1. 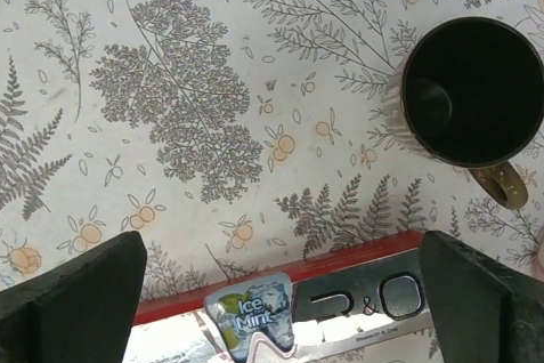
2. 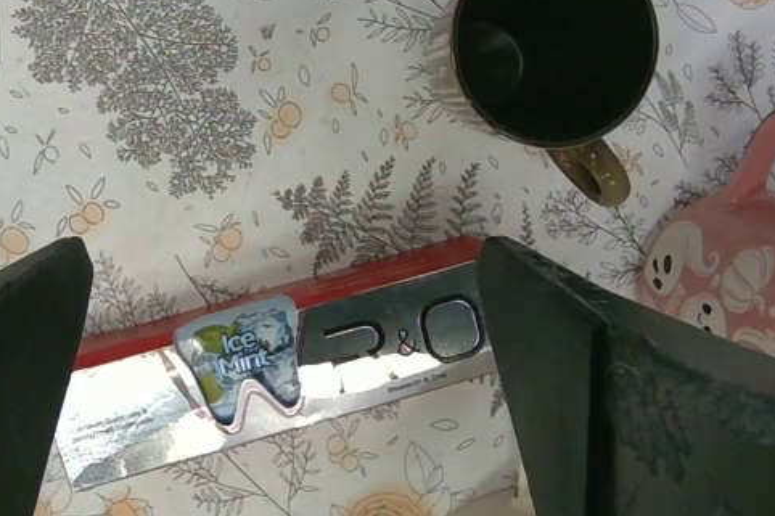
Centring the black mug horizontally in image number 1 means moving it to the left.
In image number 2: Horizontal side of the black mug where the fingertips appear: left
